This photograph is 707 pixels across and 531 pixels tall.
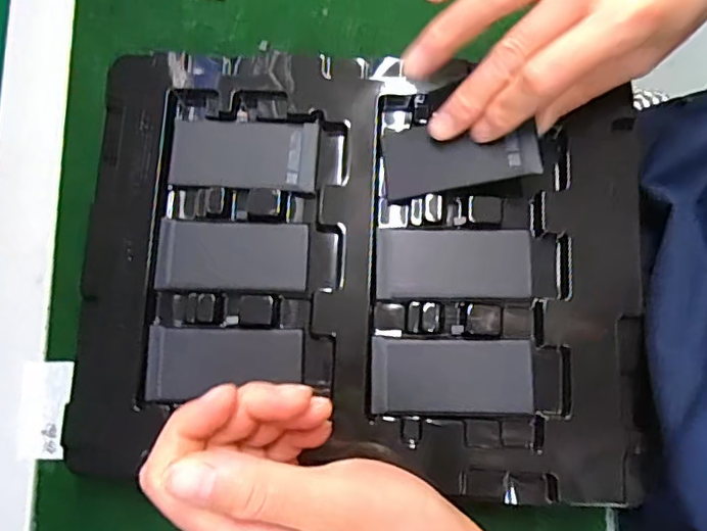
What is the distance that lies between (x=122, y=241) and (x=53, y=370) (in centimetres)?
8.3

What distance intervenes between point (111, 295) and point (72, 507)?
0.112m

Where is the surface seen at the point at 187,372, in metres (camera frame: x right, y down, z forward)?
(-0.082, 0.053, 0.301)

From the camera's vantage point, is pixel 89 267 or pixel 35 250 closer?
pixel 89 267

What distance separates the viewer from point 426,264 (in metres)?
0.309

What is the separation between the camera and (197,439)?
0.225 m

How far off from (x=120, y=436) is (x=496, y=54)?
0.253m

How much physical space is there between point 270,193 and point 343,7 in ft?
0.439

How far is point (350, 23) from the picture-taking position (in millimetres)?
365

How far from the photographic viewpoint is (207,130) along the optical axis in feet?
1.062

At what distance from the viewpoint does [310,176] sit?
31.8cm

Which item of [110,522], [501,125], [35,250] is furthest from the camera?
[35,250]

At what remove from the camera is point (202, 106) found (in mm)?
325

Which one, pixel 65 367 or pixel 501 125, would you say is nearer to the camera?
pixel 501 125

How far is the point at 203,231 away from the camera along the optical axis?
31.2 cm

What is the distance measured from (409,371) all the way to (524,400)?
57 mm

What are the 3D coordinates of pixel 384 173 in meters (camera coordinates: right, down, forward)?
(0.016, -0.048, 0.317)

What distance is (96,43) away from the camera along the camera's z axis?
0.373m

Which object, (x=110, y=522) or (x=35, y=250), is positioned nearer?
(x=110, y=522)

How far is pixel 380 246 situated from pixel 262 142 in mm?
84

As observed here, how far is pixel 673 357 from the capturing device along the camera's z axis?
0.873ft

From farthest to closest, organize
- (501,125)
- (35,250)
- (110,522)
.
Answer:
(35,250)
(110,522)
(501,125)

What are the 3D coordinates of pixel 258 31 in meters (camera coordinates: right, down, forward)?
(-0.057, -0.141, 0.367)
